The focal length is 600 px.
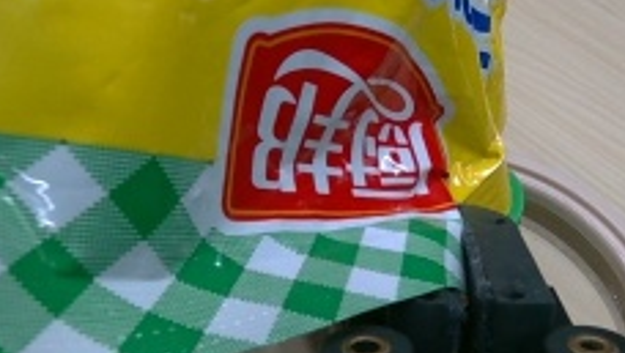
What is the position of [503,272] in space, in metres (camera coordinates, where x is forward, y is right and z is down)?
(0.080, 0.027, 0.013)

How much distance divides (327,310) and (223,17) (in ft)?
0.15

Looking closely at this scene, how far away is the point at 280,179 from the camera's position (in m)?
0.08

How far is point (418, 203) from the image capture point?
9.4 cm

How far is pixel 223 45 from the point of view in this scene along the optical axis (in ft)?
0.29

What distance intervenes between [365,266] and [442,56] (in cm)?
3.6

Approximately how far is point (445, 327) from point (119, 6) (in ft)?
0.19

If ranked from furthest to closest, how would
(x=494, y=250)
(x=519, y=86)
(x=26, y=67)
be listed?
(x=519, y=86), (x=494, y=250), (x=26, y=67)

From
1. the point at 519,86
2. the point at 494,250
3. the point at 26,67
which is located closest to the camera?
the point at 26,67

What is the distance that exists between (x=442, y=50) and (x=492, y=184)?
1.06 inches

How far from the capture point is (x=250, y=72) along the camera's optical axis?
7.8 centimetres

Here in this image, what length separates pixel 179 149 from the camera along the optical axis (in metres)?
0.08

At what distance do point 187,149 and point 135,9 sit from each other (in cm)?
1.9

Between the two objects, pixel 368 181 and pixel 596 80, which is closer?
pixel 368 181

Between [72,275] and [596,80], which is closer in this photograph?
[72,275]

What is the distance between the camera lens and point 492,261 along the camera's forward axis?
3.25 inches

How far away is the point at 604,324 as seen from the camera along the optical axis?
0.12m

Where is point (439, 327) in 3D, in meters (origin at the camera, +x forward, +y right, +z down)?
(0.077, 0.017, 0.020)

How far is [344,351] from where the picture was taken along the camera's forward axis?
0.07 metres

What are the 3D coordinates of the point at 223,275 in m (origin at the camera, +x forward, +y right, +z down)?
(0.076, -0.011, 0.012)

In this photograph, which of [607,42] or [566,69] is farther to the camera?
[607,42]

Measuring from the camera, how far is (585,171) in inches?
11.07
